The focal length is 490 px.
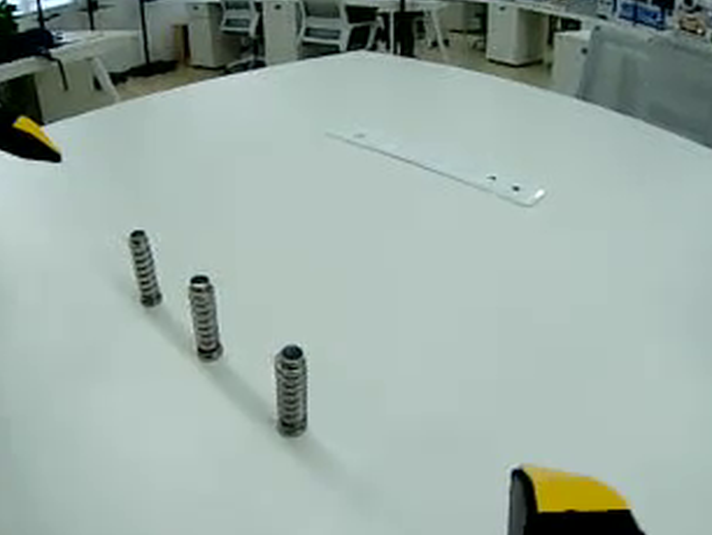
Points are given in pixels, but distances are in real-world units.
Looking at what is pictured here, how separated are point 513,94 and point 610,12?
6738mm

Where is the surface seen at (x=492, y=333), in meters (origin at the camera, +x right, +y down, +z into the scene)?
(0.100, 0.048, 0.345)

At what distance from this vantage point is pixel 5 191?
1.671 ft

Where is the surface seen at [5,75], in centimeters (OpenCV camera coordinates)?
(-149.1, -85.6, 161.9)

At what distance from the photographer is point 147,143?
646 mm

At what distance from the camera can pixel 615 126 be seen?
835mm

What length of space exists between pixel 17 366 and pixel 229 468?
0.574ft

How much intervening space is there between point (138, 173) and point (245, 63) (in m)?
4.283

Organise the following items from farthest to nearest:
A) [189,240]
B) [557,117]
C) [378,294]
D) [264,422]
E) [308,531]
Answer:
[557,117] → [189,240] → [378,294] → [264,422] → [308,531]

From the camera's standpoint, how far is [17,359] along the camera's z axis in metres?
0.282

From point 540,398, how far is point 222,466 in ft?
0.652

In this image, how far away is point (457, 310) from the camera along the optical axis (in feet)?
1.198

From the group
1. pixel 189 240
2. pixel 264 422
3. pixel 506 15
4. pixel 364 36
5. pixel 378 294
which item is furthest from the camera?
pixel 506 15

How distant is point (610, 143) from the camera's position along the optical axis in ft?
2.439

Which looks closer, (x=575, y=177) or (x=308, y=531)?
(x=308, y=531)

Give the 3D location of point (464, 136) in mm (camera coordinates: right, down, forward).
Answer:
(166, -190, 699)

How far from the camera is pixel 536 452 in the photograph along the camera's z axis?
0.259 meters

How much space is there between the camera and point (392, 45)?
151.02 inches

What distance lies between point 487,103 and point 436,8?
11.930 feet

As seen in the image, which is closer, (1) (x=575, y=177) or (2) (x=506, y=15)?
(1) (x=575, y=177)

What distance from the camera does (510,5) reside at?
4.783 metres

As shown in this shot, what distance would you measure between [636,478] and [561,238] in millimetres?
273

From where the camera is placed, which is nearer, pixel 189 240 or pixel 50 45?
pixel 189 240
